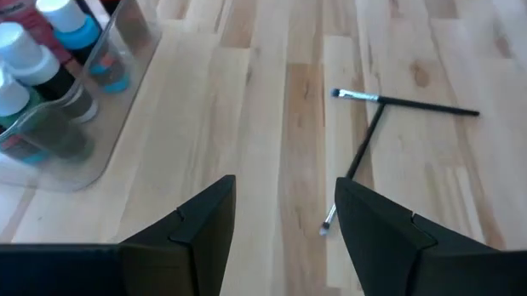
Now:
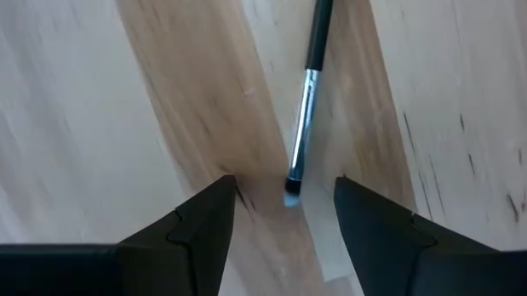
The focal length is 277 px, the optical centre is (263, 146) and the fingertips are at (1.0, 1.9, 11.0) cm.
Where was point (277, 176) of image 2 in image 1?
[320, 220]
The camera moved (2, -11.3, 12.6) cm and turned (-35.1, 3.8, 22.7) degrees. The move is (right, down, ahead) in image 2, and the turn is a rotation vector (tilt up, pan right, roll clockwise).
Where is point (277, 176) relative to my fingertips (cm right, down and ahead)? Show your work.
Same point in image 1: (320, 220)
Lens distortion: small
Without the rotation = (320, 220) rotated by (35.1, -3.8, -22.7) degrees = (293, 23)
Shift in y = 23 - 176 = -153 px
Pixels from centre = 23 - 146 = -123 px
Depth = (focal length * move down - pixels from centre * move ahead) / shift = (277 * (-11.3) - (-123) * 12.6) / (-153) = (-3130.1 - (-1549.8)) / (-153) = -1580.3 / (-153) = 10.3 cm
Right of the camera = (x - centre x) * depth / focal length = (277 - 263) * 10.3 / 277 = 0.5 cm
Down from the camera = (y - centre y) * depth / focal length = (176 - 146) * 10.3 / 277 = 1.1 cm
Offset = (right, down, depth) - fingertips = (0.5, 1.1, 10.3) - (1.0, 1.9, 11.0) = (-0.5, -0.8, -0.7) cm
Between the fingers? yes
